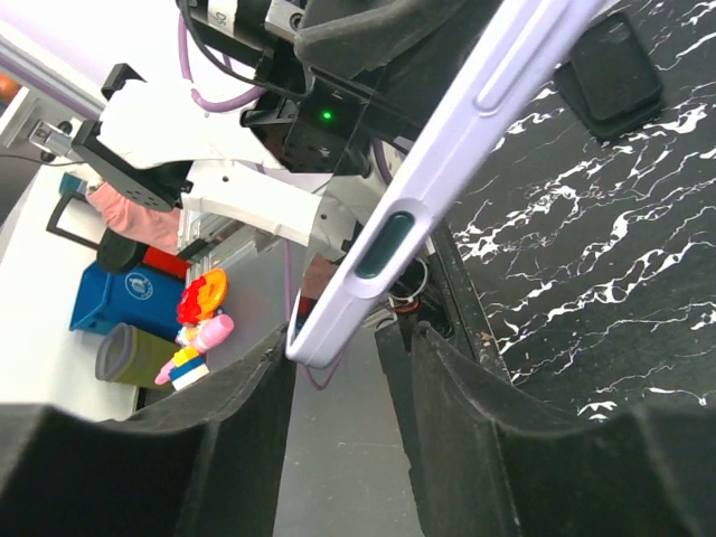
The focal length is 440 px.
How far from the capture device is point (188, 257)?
1.067 m

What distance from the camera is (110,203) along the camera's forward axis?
1.270 metres

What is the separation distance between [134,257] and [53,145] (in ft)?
3.045

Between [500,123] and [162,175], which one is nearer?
[500,123]

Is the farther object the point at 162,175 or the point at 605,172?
the point at 605,172

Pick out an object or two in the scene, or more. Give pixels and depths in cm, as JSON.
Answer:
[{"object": "phone case", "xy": [609, 74], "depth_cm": 54.1}]

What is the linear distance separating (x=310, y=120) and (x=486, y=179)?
415mm

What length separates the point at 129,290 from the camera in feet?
7.174

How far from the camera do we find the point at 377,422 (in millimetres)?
564

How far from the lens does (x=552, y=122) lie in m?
0.587

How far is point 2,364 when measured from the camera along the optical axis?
1924 mm

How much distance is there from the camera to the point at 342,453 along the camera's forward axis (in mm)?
577

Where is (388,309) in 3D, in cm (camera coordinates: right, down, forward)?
(4.3, 5.2, 62.5)

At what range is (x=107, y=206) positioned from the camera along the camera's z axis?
4.176 ft

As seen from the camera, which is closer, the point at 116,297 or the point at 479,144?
the point at 479,144

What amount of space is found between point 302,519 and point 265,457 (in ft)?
1.844

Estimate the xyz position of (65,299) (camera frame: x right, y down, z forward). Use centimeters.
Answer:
(-152.7, 13.7, 226.1)

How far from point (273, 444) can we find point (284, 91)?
209 mm
